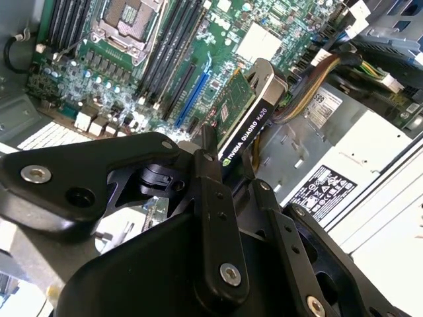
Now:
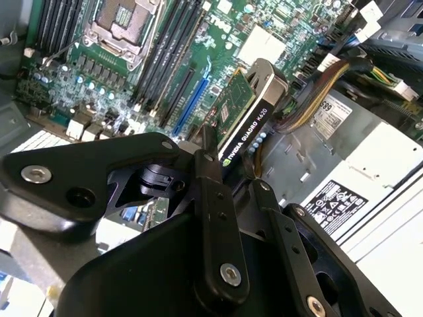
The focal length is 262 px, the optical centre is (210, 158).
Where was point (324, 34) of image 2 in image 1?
[318, 31]
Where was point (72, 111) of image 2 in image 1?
[80, 104]
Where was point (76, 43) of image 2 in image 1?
[85, 40]
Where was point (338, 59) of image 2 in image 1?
[330, 54]
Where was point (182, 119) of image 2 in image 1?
[183, 112]
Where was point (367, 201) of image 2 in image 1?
[356, 185]
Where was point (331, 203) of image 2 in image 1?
[323, 187]
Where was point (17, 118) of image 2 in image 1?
[30, 110]
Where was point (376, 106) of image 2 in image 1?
[366, 98]
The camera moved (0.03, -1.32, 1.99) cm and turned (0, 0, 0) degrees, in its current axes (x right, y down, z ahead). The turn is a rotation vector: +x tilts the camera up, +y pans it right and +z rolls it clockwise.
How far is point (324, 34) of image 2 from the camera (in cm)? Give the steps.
Match in image 1: (318, 31)
Lens distortion: small
Without the rotation = (318, 31) rotated by (0, 0, 0) degrees = (318, 31)
Shift in x = 318 - 324 = -6 px, too small to triangulate
Depth ≈ 31.2 cm
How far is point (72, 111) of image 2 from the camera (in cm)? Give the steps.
Match in image 1: (80, 104)
Lens distortion: small
Without the rotation = (80, 104) rotated by (0, 0, 0) degrees = (80, 104)
Shift in x = 80 - 72 = 8 px, too small to triangulate
Depth ≈ 34.4 cm
